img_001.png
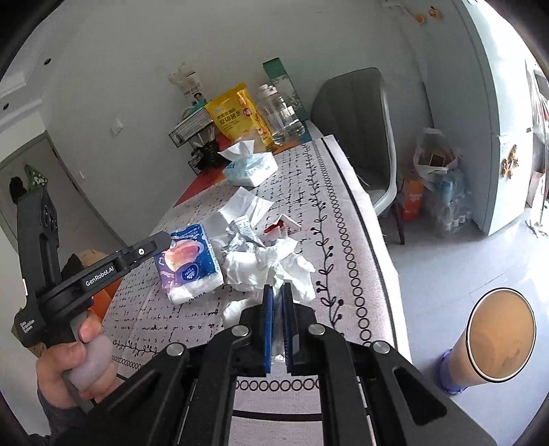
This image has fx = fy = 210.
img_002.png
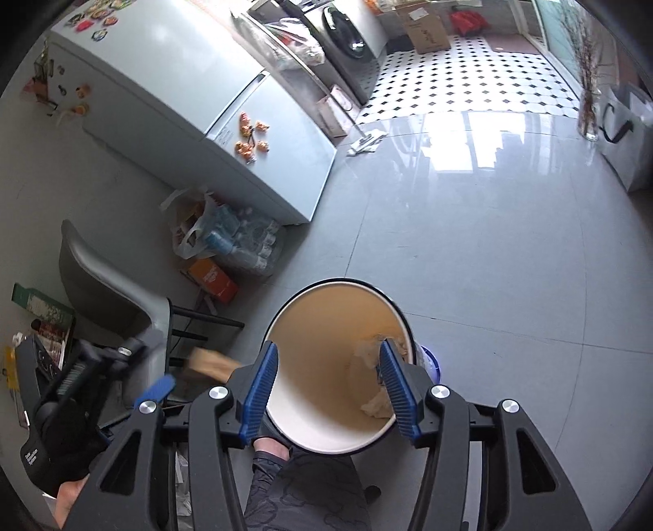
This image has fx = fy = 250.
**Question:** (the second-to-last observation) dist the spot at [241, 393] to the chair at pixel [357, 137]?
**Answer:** 97.6 cm.

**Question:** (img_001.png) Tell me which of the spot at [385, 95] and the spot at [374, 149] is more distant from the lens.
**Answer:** The spot at [374, 149].

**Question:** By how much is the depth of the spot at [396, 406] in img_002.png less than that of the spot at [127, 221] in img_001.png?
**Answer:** 135.8 cm.

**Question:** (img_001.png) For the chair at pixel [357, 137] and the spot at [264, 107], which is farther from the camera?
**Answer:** The chair at pixel [357, 137].

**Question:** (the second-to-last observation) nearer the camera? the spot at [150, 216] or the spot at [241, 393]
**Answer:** The spot at [241, 393].

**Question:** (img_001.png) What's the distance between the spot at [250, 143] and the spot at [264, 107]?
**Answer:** 27.3 cm.

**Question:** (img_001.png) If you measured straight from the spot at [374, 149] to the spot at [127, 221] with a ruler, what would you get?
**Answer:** 179.3 cm.

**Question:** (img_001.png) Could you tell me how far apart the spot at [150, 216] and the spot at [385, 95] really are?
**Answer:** 161.7 cm.

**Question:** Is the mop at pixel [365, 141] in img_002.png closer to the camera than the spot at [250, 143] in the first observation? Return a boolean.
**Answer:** False

